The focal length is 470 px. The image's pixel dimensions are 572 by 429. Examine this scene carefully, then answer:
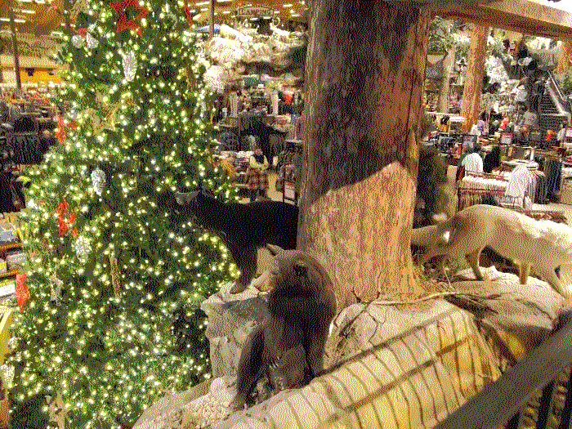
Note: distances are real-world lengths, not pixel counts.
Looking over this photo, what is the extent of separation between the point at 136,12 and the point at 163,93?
53 cm

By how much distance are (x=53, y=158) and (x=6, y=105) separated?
1085 cm

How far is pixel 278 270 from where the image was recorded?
1810 millimetres

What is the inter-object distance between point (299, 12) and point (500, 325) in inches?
609

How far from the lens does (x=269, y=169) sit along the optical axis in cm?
1097

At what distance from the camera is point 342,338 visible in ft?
7.04

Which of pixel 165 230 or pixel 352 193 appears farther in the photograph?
pixel 165 230

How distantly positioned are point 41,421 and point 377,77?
3.87 meters

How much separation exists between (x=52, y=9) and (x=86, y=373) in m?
15.5

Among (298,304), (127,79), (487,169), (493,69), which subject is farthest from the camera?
(493,69)

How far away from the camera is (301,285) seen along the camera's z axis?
181 centimetres

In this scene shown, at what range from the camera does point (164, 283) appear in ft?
11.2

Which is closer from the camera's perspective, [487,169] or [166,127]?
[166,127]

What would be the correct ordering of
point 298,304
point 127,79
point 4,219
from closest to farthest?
point 298,304 < point 127,79 < point 4,219

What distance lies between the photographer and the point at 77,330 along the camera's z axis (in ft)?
10.9

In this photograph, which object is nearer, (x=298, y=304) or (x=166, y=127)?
(x=298, y=304)

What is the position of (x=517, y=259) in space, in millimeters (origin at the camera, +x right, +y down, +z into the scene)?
(1194, 232, 2436)

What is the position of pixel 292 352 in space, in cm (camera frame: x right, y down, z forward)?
(2, 55, 188)

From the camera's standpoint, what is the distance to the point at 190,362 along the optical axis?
139 inches

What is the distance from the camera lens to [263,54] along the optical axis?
5.25 meters

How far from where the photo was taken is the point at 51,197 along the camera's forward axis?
3252 millimetres

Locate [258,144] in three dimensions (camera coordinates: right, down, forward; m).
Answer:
(-0.60, -1.54, 10.37)

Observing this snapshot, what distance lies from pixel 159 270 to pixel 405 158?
1980 mm
